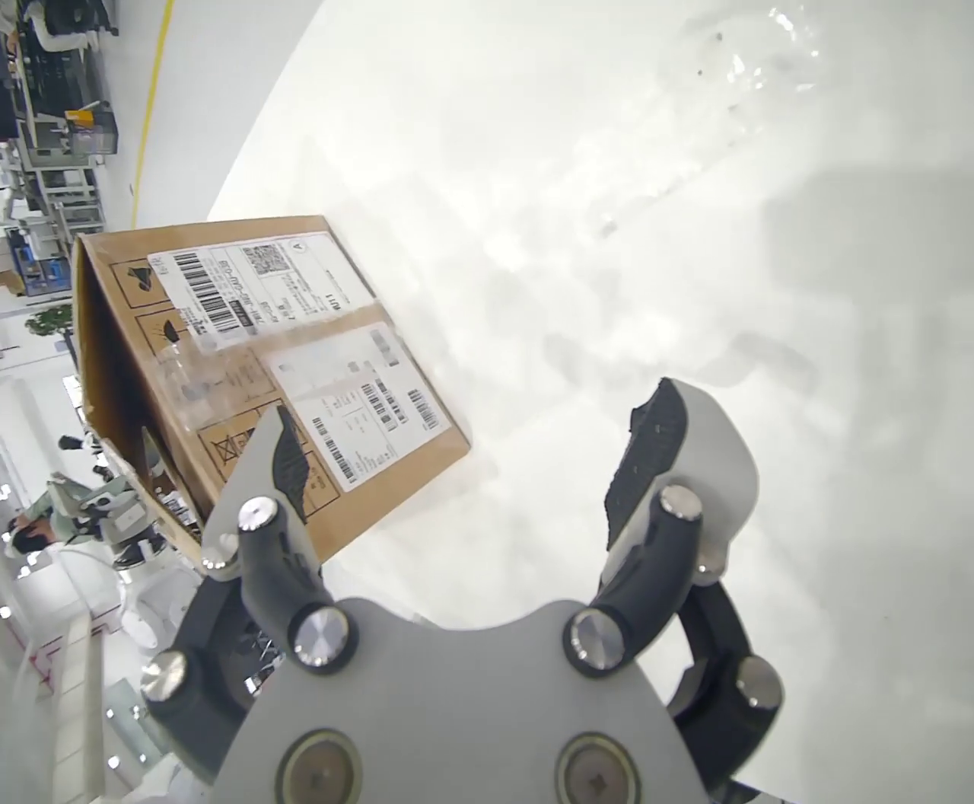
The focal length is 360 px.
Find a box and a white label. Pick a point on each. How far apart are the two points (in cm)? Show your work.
Box: at (201, 327), depth ≈ 21.3 cm
White label: at (360, 397), depth ≈ 24.8 cm
Difference across the image ≈ 9.6 cm
Depth difference = 24.8 − 21.3 = 3.5 cm
Distance = √(difference across the image² + depth difference²) = √(9.6² + 3.5²) = 10.2 cm
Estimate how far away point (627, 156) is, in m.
0.147
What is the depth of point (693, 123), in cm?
12.7
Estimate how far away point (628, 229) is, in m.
0.157
